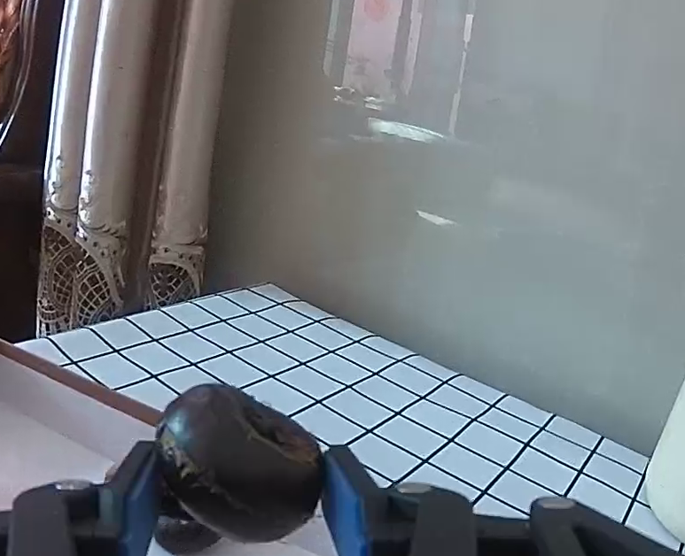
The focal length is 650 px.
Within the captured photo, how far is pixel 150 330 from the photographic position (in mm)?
540

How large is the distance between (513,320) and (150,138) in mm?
418

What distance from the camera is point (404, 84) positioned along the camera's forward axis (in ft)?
2.02

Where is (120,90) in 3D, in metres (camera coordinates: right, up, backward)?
(-0.224, 0.196, -0.636)

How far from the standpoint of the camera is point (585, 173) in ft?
1.74

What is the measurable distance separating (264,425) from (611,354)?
0.47m

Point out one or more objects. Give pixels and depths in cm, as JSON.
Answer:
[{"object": "dark fruit", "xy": [240, 474], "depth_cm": 12.2}]

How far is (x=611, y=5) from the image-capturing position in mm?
493

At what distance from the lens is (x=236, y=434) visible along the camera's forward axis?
127 millimetres

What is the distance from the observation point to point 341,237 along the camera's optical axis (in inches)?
26.70

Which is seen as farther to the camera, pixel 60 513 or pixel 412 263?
pixel 412 263

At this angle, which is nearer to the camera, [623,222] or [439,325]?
[623,222]

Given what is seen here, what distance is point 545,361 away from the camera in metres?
0.57

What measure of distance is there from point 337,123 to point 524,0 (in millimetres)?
231

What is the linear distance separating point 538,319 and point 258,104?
381mm

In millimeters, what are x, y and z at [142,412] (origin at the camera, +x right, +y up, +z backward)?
(-109, -74, -344)

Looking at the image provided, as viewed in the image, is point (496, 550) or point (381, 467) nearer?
point (496, 550)

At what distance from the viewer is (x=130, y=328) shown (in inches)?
21.08
